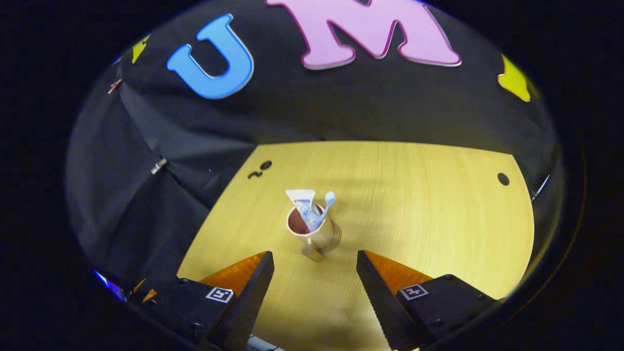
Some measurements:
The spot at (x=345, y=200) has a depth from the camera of 41.6 cm.
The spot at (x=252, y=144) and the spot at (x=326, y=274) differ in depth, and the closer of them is the spot at (x=326, y=274).
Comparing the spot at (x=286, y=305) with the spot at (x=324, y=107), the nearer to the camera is the spot at (x=286, y=305).
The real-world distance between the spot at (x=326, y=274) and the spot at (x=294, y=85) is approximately 50.7 cm.
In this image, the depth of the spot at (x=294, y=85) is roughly 37.1 cm.
